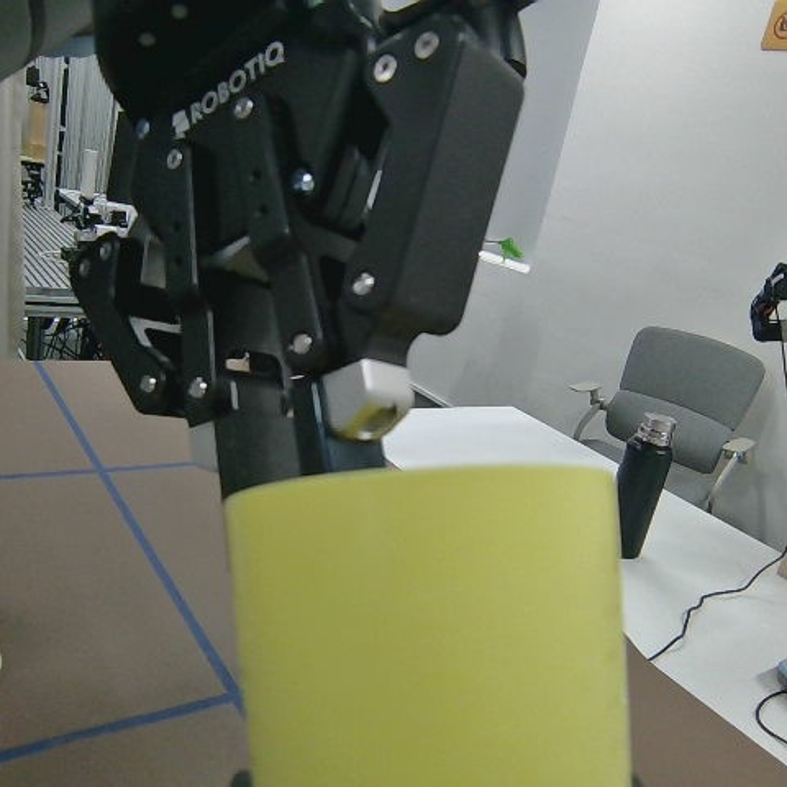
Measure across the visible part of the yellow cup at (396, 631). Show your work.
Real span ≈ 6.1 cm
Opposite edges: (240, 638), (620, 623)
Span in the image = √((620 - 240)² + (638 - 623)²) = 380 px
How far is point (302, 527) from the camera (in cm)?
11.2
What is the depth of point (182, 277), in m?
0.206
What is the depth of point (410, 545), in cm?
10.6
